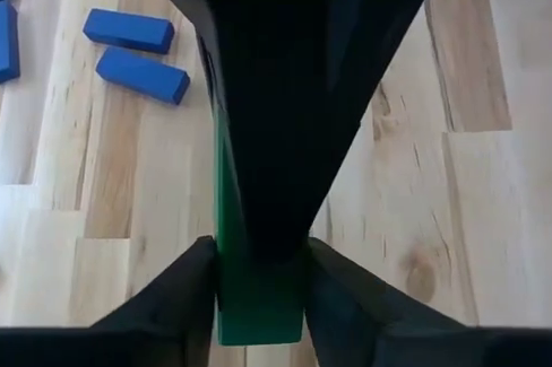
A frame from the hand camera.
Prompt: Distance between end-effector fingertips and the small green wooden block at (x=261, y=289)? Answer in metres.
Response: Approximately 0.018 metres

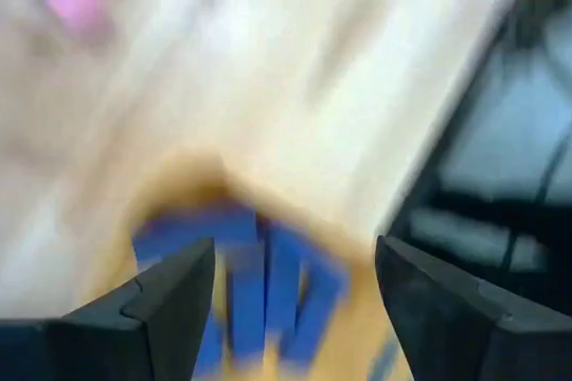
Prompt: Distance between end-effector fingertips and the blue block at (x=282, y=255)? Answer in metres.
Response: Approximately 0.139 metres

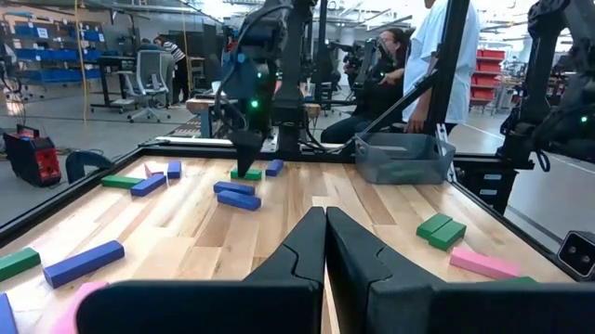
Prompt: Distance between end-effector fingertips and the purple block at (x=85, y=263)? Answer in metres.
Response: Approximately 0.357 metres

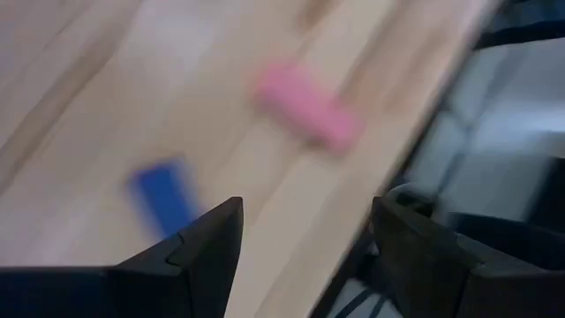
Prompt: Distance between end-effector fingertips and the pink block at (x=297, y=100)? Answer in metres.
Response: Approximately 0.096 metres

